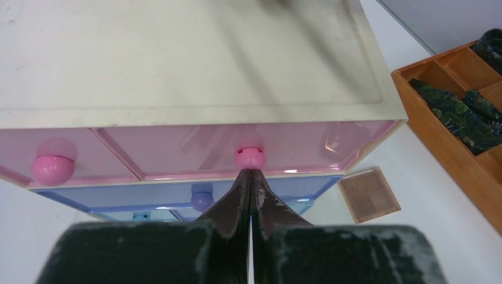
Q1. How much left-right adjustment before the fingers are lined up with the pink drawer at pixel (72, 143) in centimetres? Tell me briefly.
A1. 8.9 centimetres left, roughly.

